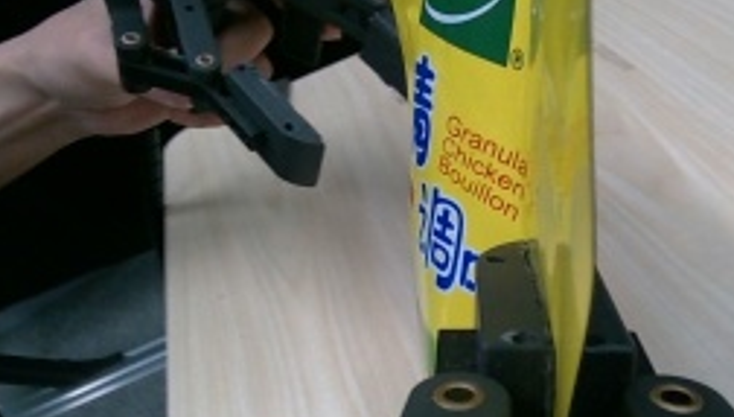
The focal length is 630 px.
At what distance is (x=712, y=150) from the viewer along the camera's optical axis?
0.28 metres

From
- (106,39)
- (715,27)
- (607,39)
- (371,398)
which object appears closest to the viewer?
(371,398)

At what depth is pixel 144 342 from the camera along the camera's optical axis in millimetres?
1406

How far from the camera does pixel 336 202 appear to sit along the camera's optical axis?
1.193ft

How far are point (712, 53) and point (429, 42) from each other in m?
0.28

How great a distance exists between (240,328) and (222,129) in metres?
0.21

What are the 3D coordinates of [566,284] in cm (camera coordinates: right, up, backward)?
(2.5, -0.9, -7.5)

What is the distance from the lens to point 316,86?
481 millimetres

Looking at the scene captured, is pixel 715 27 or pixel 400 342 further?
pixel 715 27

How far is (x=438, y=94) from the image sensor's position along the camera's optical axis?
0.13 m

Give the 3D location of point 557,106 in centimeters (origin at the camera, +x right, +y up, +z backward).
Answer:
(2.4, 1.3, -7.7)

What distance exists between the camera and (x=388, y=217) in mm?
337

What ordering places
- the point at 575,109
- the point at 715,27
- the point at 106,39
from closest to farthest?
1. the point at 575,109
2. the point at 106,39
3. the point at 715,27

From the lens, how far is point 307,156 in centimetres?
20.2

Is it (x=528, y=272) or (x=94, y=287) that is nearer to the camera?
(x=528, y=272)

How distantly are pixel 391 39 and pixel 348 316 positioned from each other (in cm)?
12.6

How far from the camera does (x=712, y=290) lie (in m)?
0.23

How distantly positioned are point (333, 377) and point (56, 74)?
0.18m

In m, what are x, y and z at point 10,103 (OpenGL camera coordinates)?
(-0.165, 0.048, -0.327)

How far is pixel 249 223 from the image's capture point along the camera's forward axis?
0.38 meters

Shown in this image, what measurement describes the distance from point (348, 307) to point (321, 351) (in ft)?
0.08

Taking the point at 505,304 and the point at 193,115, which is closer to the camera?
the point at 505,304

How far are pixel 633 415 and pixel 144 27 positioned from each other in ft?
0.67
